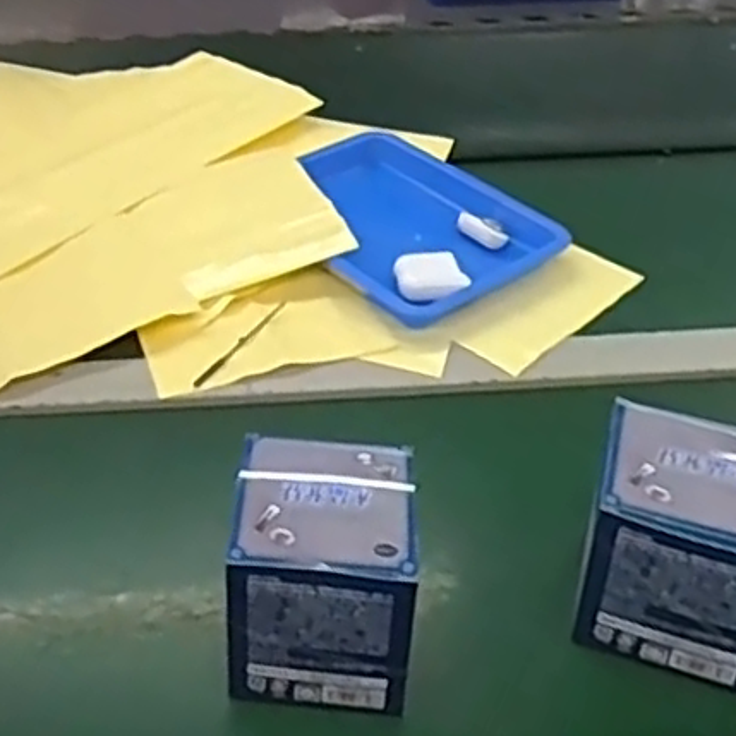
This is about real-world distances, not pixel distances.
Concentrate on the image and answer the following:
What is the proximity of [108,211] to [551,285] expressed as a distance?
34.4cm

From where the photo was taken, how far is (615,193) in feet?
3.157

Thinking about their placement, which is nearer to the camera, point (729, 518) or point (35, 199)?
point (729, 518)

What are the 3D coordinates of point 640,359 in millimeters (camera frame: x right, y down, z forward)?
(183, -10, 727)

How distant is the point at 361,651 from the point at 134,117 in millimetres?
580

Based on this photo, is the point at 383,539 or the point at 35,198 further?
the point at 35,198

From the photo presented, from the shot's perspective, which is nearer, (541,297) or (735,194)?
(541,297)

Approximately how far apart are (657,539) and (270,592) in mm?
173

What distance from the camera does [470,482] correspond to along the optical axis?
0.687 m

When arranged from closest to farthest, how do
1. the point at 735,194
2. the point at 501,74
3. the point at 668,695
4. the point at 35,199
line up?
1. the point at 668,695
2. the point at 35,199
3. the point at 735,194
4. the point at 501,74

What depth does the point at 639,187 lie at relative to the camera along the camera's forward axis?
0.966 m

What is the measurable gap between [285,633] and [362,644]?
0.034 meters

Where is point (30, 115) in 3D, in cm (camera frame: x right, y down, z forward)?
(-31.4, -23.4, 88.4)

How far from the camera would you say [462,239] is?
815 mm

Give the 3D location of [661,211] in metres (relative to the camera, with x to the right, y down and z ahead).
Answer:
(0.266, -0.148, 0.960)

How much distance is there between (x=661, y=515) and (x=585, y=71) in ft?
2.344

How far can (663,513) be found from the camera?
1.574ft

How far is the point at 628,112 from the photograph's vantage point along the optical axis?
102.7 cm

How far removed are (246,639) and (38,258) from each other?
0.377 metres

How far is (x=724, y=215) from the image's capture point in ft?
3.134

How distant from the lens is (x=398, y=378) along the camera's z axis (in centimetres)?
68.0

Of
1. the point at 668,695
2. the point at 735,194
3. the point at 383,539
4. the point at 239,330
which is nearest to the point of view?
the point at 383,539

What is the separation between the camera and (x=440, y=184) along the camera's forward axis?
33.67 inches
